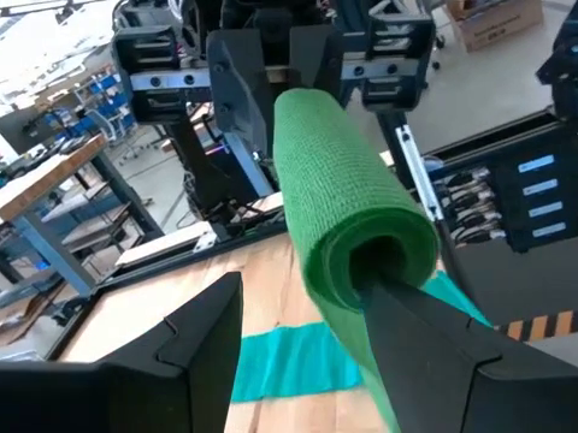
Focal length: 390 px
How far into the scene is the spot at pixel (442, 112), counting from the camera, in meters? about 2.803 m
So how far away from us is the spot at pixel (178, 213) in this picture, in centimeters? about 332.3 cm
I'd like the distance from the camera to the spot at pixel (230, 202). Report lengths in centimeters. about 77.2 cm
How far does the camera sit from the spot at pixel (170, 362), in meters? about 0.057 m
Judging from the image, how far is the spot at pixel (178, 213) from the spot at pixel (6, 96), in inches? about 99.2 in
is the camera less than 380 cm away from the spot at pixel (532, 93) yes
